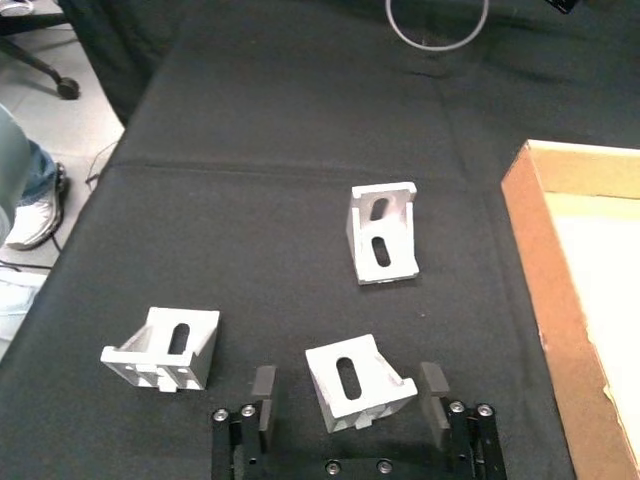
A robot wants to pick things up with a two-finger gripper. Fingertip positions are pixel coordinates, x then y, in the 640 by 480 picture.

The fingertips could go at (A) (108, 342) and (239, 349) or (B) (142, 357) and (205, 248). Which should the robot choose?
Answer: A

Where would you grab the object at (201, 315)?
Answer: [[115, 340], [233, 348]]

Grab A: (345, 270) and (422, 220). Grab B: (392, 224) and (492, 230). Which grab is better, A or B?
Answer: A

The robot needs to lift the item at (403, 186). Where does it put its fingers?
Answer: [[326, 230], [430, 233]]

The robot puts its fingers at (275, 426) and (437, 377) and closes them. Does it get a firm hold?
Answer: Yes

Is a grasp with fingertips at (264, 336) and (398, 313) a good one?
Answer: No

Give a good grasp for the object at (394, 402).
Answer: [[293, 393], [408, 364]]

